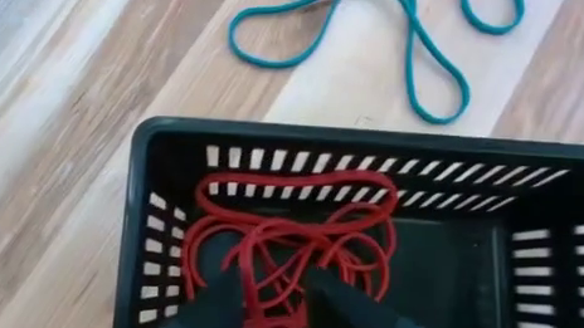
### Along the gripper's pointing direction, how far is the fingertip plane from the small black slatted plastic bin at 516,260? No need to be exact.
The small black slatted plastic bin at 516,260 is 5 cm ahead.

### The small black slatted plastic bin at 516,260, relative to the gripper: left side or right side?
Confirmed: right.

